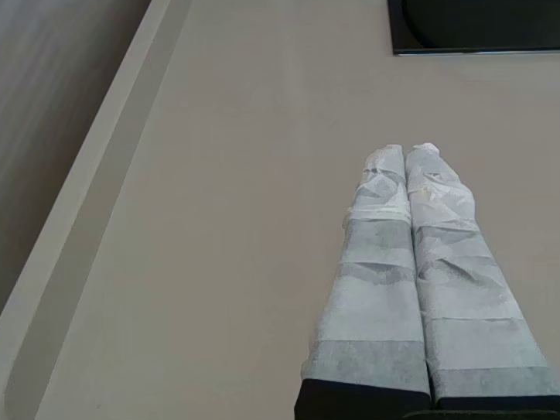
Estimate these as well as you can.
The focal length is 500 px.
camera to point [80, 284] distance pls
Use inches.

11.7 inches

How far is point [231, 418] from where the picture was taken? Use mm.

242 millimeters

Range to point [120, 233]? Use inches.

12.5 inches

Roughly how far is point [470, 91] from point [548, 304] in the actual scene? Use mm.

170 millimeters

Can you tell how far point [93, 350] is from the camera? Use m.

0.275 meters

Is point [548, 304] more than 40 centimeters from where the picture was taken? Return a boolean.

false

